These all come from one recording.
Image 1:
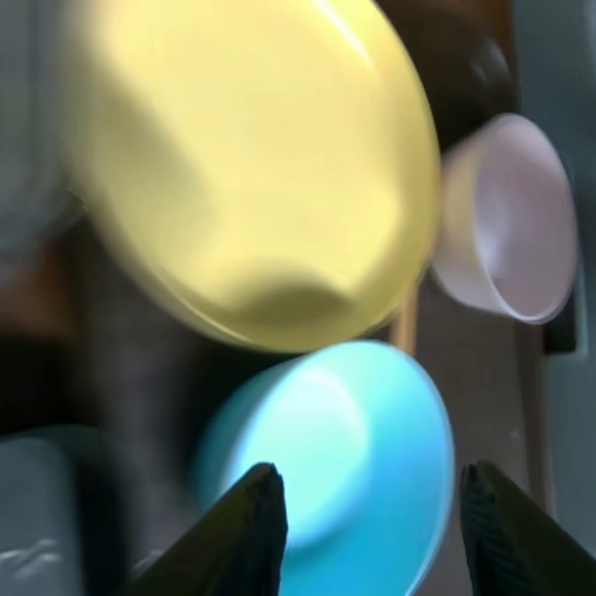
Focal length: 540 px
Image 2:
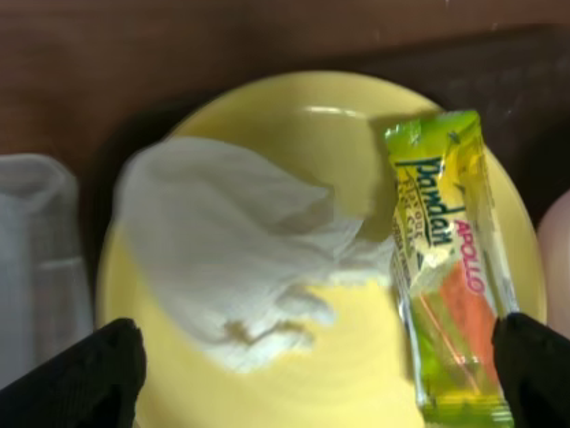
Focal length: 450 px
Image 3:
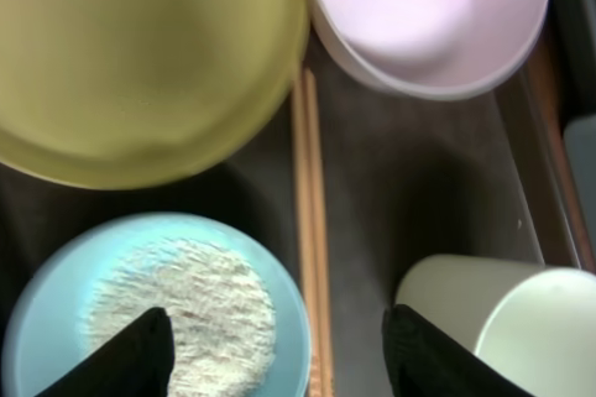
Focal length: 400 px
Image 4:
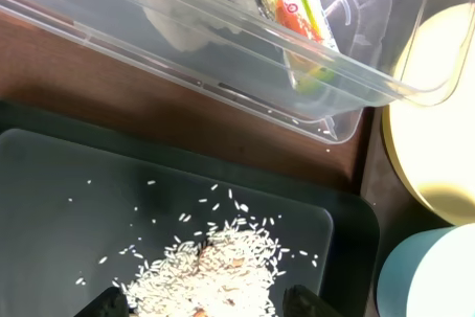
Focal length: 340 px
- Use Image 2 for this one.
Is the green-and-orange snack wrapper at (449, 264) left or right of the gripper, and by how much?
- right: 2.4 inches
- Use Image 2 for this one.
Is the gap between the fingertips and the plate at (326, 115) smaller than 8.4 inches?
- yes
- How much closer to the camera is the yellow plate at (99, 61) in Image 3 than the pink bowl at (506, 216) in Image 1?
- 6.7 inches
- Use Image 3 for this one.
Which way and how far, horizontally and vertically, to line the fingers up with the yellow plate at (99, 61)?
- left: 3.4 inches, up: 1.6 inches
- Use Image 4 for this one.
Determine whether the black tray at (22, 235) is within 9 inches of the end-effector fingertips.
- yes
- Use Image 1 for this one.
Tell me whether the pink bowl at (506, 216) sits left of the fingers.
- no
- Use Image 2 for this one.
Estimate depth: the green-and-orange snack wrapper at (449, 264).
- approx. 7.8 inches
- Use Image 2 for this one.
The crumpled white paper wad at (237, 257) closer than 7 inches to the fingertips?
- yes
